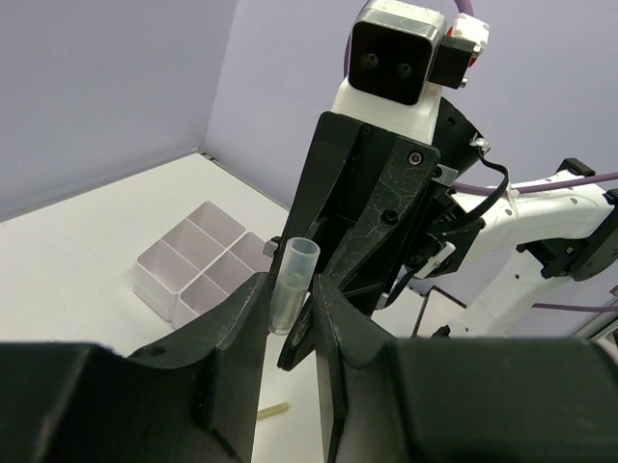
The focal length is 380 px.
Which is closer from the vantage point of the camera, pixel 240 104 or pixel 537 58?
pixel 537 58

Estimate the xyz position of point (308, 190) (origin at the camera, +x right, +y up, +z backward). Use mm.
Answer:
(1, 23, -184)

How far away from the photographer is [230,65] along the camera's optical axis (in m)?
0.931

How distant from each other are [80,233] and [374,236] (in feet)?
2.160

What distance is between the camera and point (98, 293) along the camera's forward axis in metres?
0.592

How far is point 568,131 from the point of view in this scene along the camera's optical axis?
66.5 cm

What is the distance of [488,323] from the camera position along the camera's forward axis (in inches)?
21.35

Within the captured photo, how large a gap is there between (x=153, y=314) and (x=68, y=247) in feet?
0.645

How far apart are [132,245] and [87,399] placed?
72.1 cm

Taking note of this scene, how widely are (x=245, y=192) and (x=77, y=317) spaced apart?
501 mm

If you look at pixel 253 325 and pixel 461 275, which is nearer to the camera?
pixel 253 325

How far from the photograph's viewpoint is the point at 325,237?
0.208 meters

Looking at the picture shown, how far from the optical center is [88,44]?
23.91 inches

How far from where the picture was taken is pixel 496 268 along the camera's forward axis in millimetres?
850

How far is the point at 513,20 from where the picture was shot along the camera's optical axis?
0.633 m

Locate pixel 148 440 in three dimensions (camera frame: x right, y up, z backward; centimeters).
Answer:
(-2.0, -2.6, -4.8)

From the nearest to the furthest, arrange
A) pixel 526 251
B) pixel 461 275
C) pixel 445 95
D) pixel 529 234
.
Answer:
pixel 529 234 < pixel 526 251 < pixel 445 95 < pixel 461 275

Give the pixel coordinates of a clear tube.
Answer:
(293, 276)
